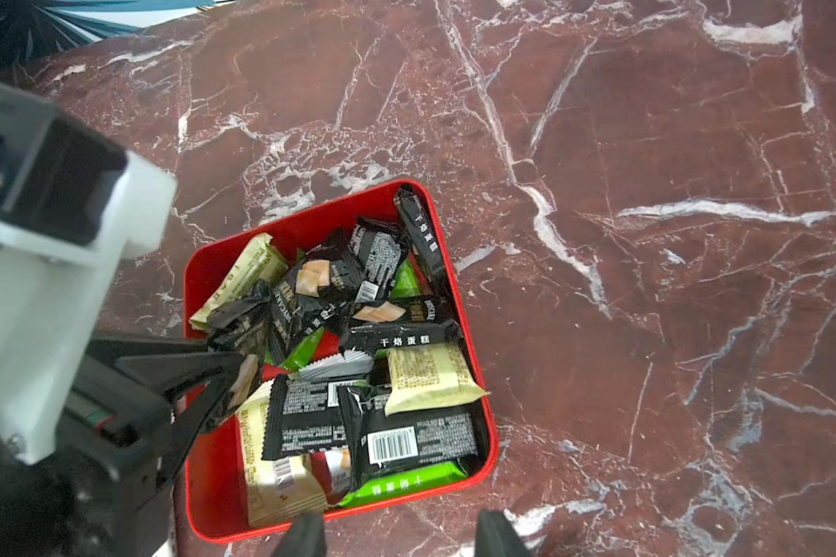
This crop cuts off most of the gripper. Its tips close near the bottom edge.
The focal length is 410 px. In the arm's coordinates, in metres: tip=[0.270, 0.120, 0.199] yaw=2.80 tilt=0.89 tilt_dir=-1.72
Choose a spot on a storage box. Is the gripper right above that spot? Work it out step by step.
Storage box: pixel (217, 491)
Spot straight below the gripper: (464, 501)
Error right in the image: about -0.160 m
Error up in the image: about 0.003 m
Image right, in the arm's axes = (cos(yaw), sin(yaw)) = (cos(2.80), sin(2.80)) = (-0.942, 0.335)
Image up, in the arm's axes = (-sin(yaw), cos(yaw)) = (-0.335, -0.942)
Move = error right * image right + error up * image up = -0.160 * (-0.942, 0.335) + 0.003 * (-0.335, -0.942) = (0.150, -0.056) m
Target = tip + move = (0.270, 0.120) + (0.150, -0.056) = (0.420, 0.064) m
Length of the move = sqrt(0.150^2 + (-0.056)^2) = 0.160 m
Lined up (within 0.02 m)? 0.160 >= 0.02, so no
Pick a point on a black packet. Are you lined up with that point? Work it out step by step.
Black packet: pixel (425, 325)
Spot straight below the gripper: (464, 501)
Error right in the image: about -0.013 m
Error up in the image: about 0.090 m
Image right, in the arm's axes = (cos(yaw), sin(yaw)) = (cos(2.80), sin(2.80)) = (-0.942, 0.335)
Image up, in the arm's axes = (-sin(yaw), cos(yaw)) = (-0.335, -0.942)
Move = error right * image right + error up * image up = -0.013 * (-0.942, 0.335) + 0.090 * (-0.335, -0.942) = (-0.018, -0.089) m
Target = tip + move = (0.270, 0.120) + (-0.018, -0.089) = (0.252, 0.031) m
Length of the move = sqrt((-0.018)^2 + (-0.089)^2) = 0.091 m
Lined up (within 0.02 m)? 0.091 >= 0.02, so no
